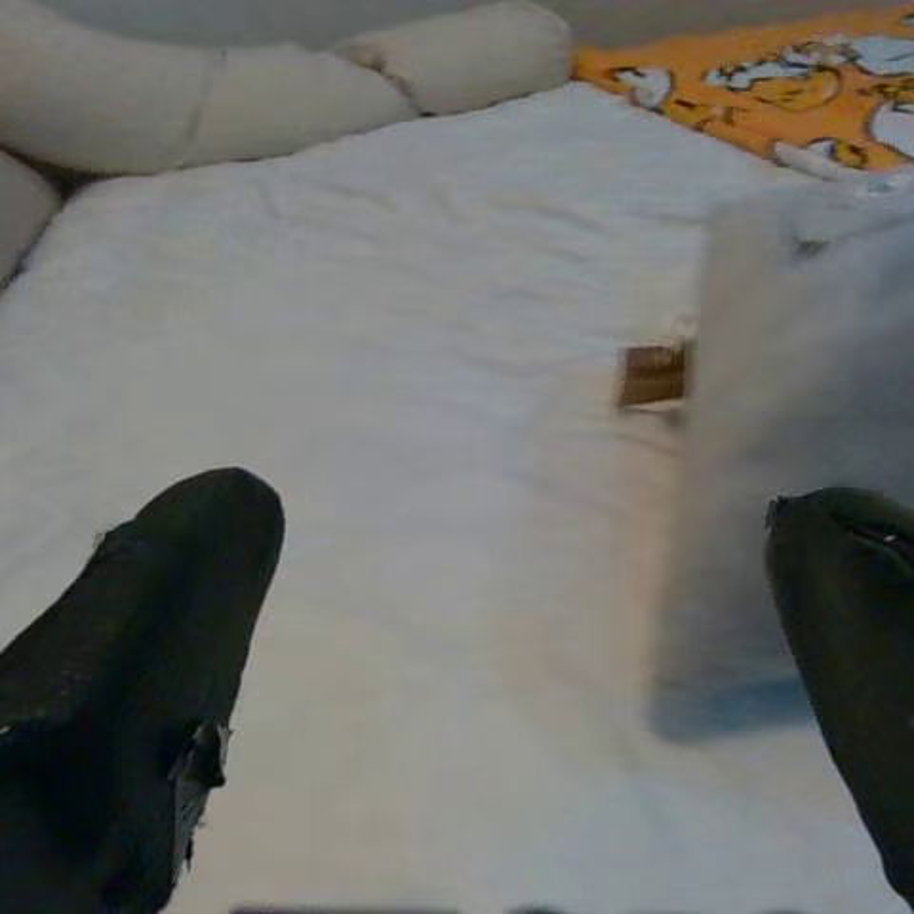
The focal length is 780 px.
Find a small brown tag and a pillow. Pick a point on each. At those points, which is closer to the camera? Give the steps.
Small brown tag: pixel (652, 374), depth ~ 41.4 cm
Pillow: pixel (876, 324), depth ~ 24.0 cm
Depths: 24.0 < 41.4
Closer: pillow
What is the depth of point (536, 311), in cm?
53.9
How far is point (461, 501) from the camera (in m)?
0.382
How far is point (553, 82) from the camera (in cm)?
101.7
